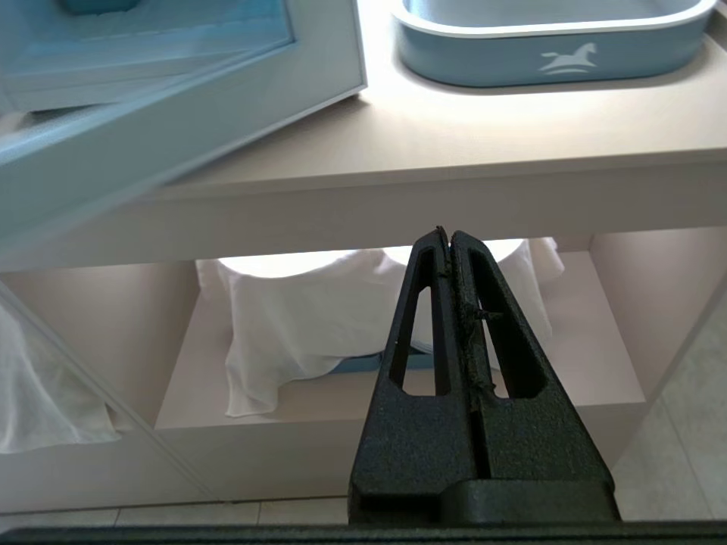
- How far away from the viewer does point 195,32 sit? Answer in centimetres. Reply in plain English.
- The distance from the camera to point 195,32 is 55 centimetres.
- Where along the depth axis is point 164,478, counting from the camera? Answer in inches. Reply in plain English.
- The distance between the lens and point 164,478 is 41 inches.
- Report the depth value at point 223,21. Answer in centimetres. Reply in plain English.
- The camera is separated from point 223,21 by 55 centimetres.
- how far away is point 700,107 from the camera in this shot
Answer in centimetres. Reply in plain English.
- From the viewpoint of this photo, point 700,107 is 45 centimetres away.
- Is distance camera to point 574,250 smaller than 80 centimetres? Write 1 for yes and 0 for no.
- 0
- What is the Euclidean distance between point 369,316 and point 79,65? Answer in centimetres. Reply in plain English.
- Going straight from point 369,316 to point 79,65 covers 47 centimetres.
